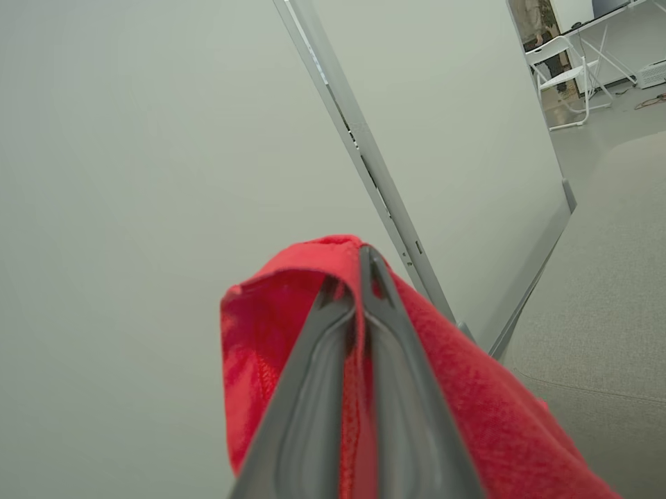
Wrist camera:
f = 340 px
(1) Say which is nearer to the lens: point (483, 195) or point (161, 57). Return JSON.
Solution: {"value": "point (161, 57)"}
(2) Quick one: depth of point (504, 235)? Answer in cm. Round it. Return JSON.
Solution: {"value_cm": 104}
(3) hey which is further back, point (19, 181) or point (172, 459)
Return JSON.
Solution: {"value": "point (172, 459)"}
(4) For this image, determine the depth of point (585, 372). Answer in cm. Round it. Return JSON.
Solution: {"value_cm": 47}
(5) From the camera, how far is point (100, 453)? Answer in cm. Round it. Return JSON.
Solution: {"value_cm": 42}
